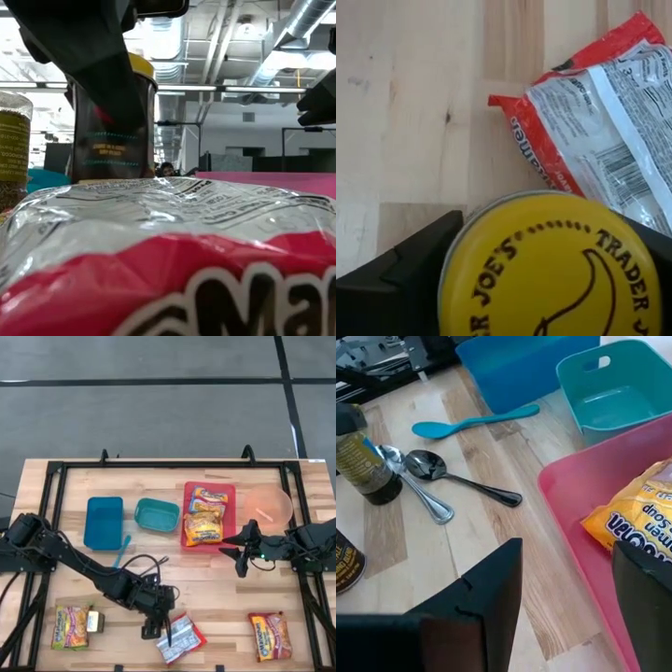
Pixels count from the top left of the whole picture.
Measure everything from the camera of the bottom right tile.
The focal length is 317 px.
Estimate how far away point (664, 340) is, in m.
0.464
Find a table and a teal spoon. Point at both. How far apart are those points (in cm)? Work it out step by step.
Table: at (390, 583), depth ≈ 29.5 cm
Teal spoon: at (472, 417), depth ≈ 45.3 cm
Difference in the image plane ≈ 20.1 cm
Depth difference = 45.3 - 29.5 = 15.8 cm
Straight-line distance = sqrt(difference in the image plane^2 + depth difference^2) = sqrt(20.1^2 + 15.8^2) = 25.6 cm
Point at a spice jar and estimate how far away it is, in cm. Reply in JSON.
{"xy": [365, 469], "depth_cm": 33.9}
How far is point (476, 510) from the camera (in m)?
0.328
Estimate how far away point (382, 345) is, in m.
0.727
